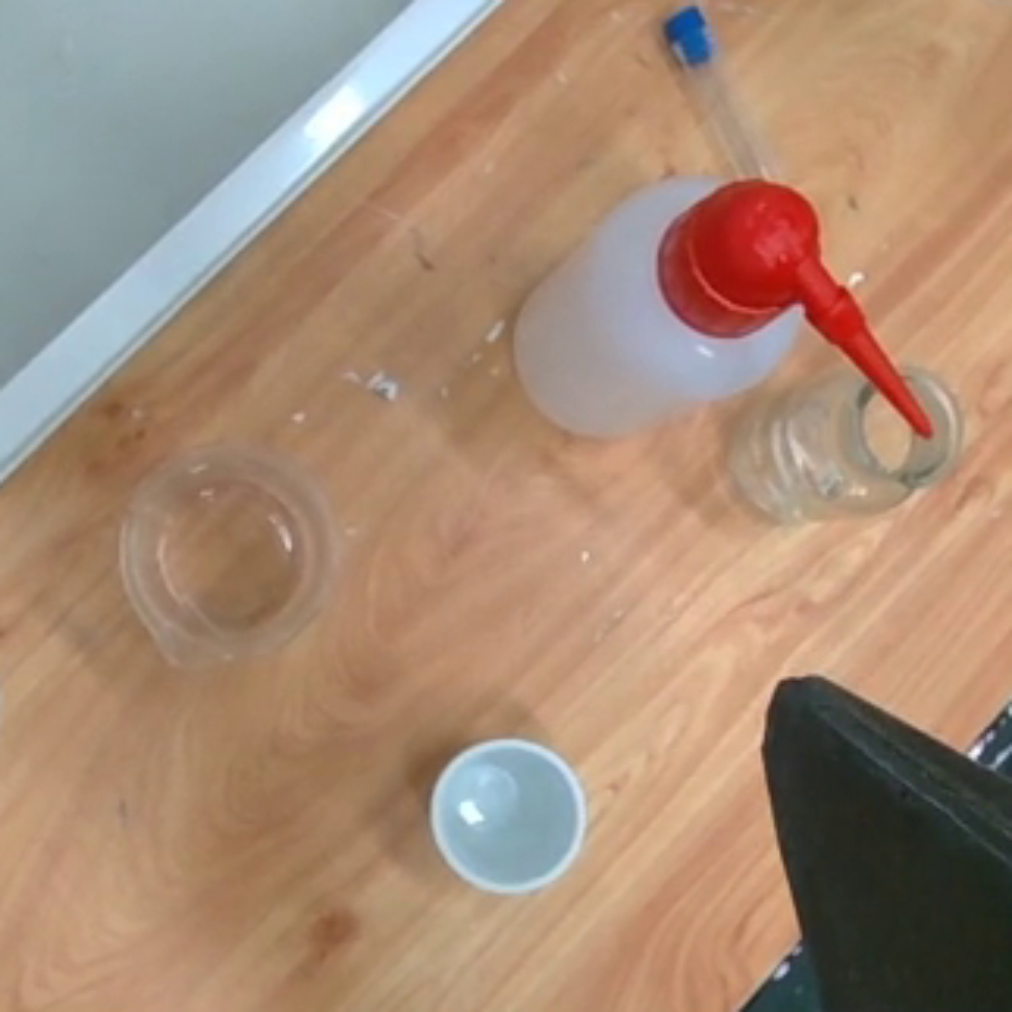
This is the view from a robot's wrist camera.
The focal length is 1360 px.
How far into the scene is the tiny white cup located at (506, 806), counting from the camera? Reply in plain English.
About 0.407 m.
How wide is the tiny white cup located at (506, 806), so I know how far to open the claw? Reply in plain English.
Roughly 0.044 m.
